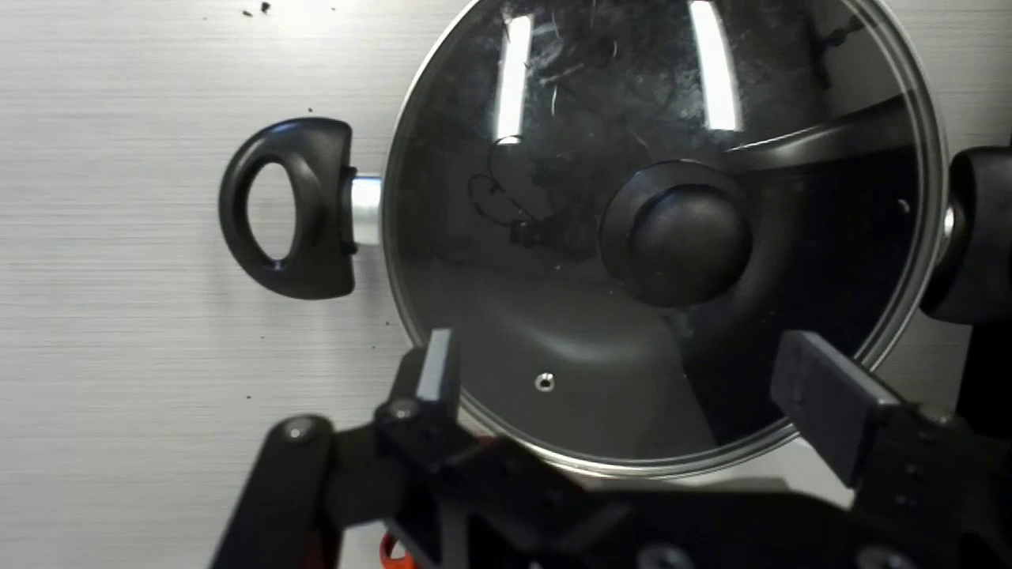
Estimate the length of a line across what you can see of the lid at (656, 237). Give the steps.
Physical span ≈ 24.8 cm
Edge pixels: (384, 237), (938, 237)
Apparent span = 938 - 384 = 554 px
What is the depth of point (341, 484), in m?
0.106
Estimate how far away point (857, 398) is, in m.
0.127
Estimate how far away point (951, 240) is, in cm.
26.7
